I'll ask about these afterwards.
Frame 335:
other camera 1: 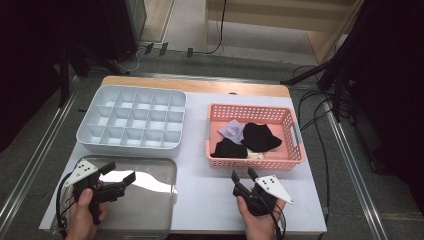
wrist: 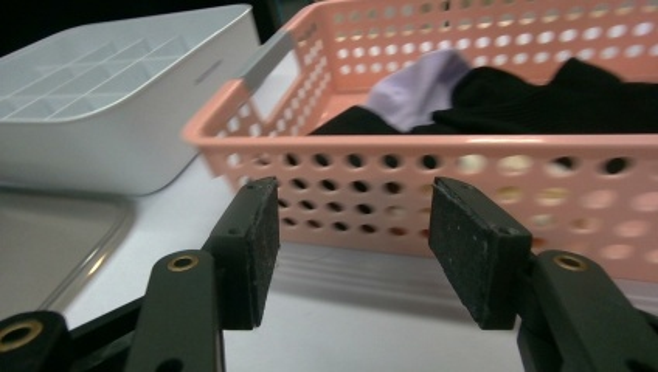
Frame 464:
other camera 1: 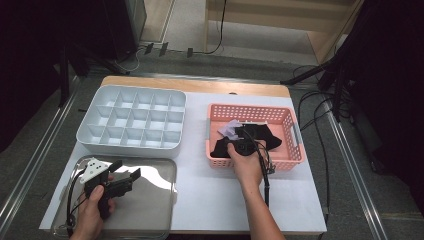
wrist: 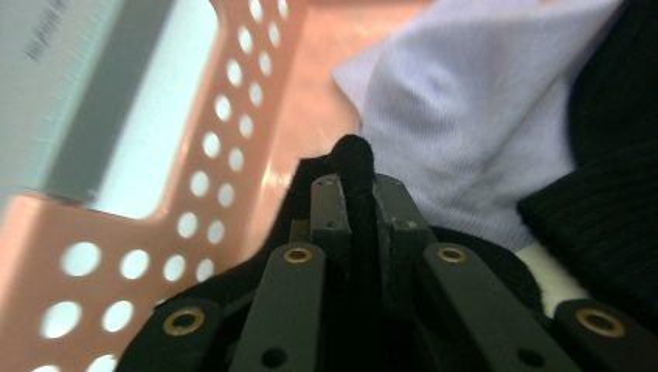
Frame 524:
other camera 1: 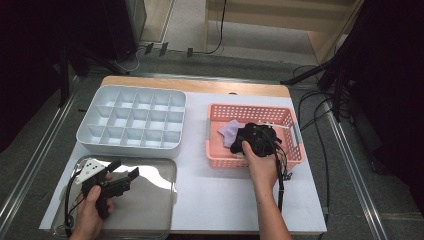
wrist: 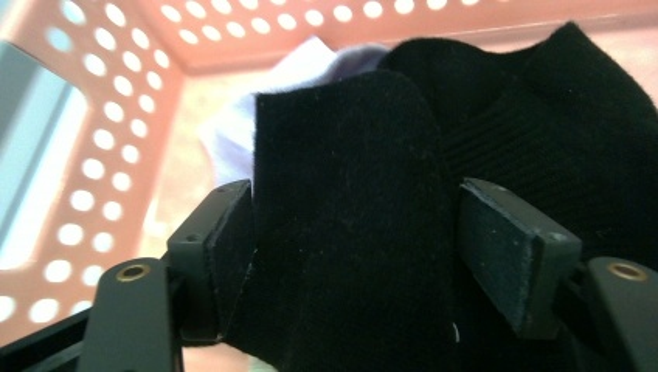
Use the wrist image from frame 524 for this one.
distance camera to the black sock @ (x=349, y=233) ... 0.086 m
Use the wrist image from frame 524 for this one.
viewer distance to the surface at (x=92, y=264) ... 0.147 m
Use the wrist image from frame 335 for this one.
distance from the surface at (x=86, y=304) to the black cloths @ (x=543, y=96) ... 0.318 m
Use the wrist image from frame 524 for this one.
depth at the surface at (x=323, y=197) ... 0.093 m
